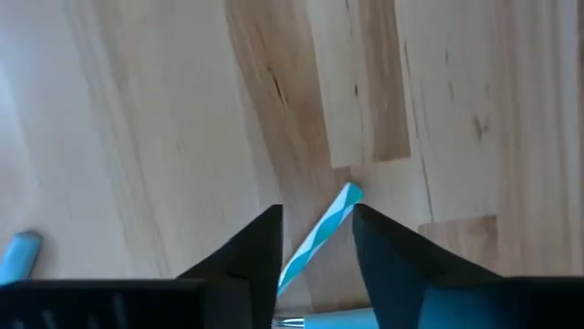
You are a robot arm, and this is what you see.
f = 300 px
**Because of the light blue handle located at (16, 264), which side of the frame is the risky lane, right or left?**
left

**From which side should air be blown at the light blue handle located at (16, 264) to move it toward the photo's middle, left or right?**
left

